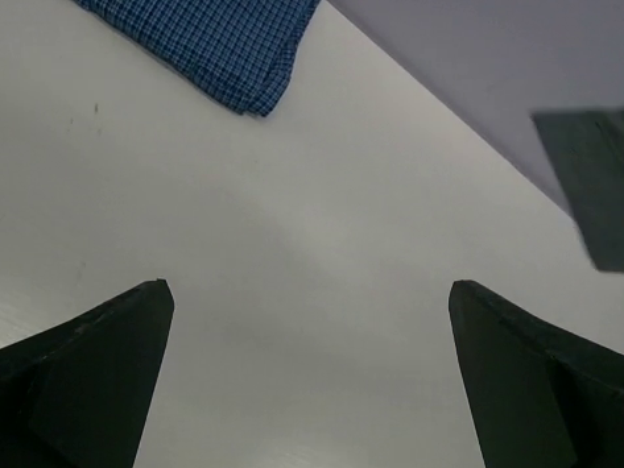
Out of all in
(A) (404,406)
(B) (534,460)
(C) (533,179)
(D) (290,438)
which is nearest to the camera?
(B) (534,460)

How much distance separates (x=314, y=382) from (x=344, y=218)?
0.530 feet

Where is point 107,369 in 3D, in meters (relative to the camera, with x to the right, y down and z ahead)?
(-0.043, 0.029, 0.111)

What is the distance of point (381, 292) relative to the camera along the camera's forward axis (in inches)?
19.80

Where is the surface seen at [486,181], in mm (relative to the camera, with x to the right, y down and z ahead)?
(222, -67, 651)

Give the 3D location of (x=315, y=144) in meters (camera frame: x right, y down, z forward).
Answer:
(0.004, -0.090, 0.518)

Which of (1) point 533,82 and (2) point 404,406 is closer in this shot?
(2) point 404,406

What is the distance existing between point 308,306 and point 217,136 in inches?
6.72

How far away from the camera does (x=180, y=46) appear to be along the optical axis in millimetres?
442

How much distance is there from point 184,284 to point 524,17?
1.441ft

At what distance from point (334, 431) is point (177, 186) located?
24.2 cm

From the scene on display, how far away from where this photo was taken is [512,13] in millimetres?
536

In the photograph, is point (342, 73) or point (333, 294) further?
point (342, 73)

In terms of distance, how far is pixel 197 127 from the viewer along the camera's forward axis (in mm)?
453

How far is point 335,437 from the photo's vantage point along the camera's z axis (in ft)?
1.409

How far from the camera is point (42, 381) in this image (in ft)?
0.283

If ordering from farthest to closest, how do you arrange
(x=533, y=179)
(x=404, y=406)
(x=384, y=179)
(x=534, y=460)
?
(x=533, y=179) → (x=384, y=179) → (x=404, y=406) → (x=534, y=460)

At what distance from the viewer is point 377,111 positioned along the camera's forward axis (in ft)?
1.906

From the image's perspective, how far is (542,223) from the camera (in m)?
0.691

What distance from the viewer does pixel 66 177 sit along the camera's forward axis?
15.07 inches

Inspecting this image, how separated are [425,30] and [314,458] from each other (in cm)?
46.9

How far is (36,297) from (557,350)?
345 millimetres

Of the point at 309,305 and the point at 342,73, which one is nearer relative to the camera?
the point at 309,305
